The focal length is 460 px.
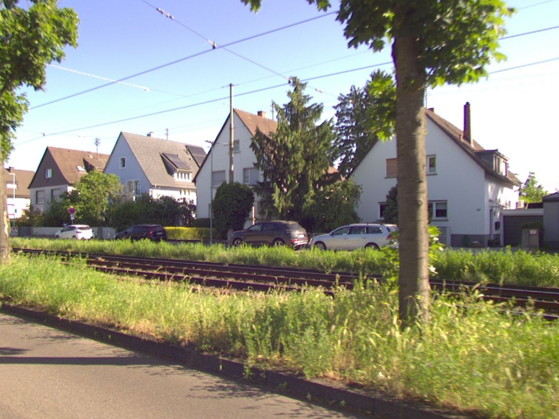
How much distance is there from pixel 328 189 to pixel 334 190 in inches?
15.7

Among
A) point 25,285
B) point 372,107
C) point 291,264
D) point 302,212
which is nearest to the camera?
point 372,107

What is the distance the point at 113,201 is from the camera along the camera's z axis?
4553cm

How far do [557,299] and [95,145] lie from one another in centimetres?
6157

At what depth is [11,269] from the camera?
907 cm

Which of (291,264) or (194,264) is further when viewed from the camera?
(194,264)

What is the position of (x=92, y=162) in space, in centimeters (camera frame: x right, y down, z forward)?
(-2597, -632, 6092)

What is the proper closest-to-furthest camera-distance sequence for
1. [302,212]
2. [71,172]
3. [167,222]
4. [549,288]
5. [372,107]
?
[372,107]
[549,288]
[302,212]
[167,222]
[71,172]

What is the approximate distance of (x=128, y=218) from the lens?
38321 mm

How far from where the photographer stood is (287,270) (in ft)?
48.1

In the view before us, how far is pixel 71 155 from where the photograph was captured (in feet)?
195

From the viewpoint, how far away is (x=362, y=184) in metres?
32.5

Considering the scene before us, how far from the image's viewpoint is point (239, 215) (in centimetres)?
3121

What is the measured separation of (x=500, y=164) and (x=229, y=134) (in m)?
20.4

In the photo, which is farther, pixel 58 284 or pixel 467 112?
pixel 467 112

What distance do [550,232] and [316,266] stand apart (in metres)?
17.0

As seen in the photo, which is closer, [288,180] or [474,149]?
[288,180]

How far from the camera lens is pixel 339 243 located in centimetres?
2233

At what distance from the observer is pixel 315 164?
28.5m

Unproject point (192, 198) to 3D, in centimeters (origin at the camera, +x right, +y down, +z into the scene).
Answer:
(-980, -126, 5035)

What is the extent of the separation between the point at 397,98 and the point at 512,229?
99.0 ft

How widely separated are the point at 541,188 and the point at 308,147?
5568 cm

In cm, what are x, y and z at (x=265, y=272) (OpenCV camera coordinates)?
(-52, 205, 1538)
